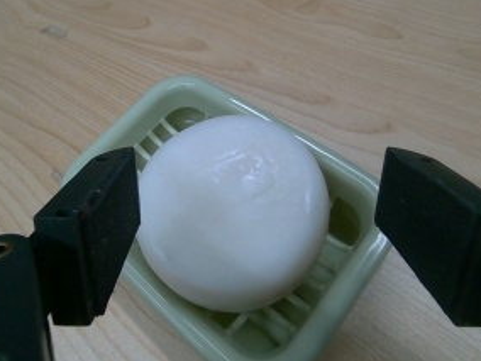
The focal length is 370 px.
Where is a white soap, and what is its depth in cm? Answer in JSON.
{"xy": [234, 209], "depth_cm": 11.4}
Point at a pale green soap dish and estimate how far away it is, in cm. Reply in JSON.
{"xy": [353, 270], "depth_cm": 11.8}
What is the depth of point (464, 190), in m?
0.075
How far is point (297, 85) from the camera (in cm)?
20.0
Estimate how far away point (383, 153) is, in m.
0.172
